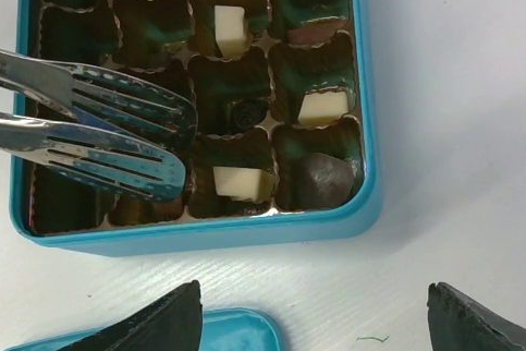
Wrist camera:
Can you confirm the white block located at <232, 35> lies to the right of the end effector? Yes or no? no
How far in the gripper's pointing direction does the white block located at <232, 35> lie beyond the fingertips? Around 15.9cm forward.
